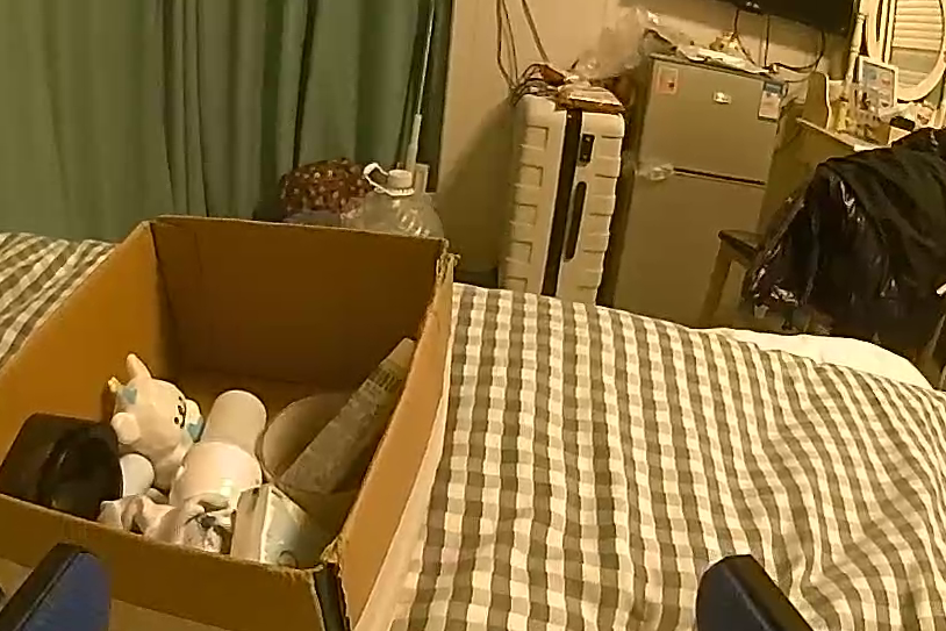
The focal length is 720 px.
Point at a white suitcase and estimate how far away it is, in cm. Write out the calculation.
Pixel: (565, 163)
Opposite edges: (511, 187), (615, 198)
Apparent size = √((615 − 511)² + (198 − 187)²) = 105 px
Physical size ≈ 27.9 cm
Distance from the camera = focal length × physical size / apparent size = 720 × 27.9 / 105 = 191.3 cm
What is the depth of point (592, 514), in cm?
37.1
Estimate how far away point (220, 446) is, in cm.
33.3
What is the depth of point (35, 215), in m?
1.494
